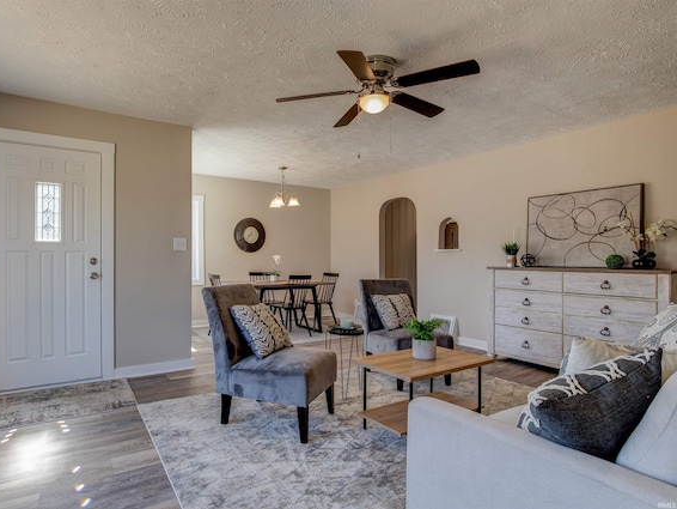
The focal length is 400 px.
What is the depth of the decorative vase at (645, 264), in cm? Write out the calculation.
Edges: (631, 263), (656, 263)
True size ~ 21.6 cm
Apparent size = 656 - 631 = 25 px
Depth = focal length * true size / apparent size = 400 * 21.6 / 25 = 345.6 cm
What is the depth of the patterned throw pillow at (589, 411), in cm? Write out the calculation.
Edges: (524, 405), (650, 404)
True size ~ 32.0 cm
Apparent size = sqrt((650 - 524)**2 + (405 - 404)**2) = 126 px
Depth = focal length * true size / apparent size = 400 * 32.0 / 126 = 101.6 cm
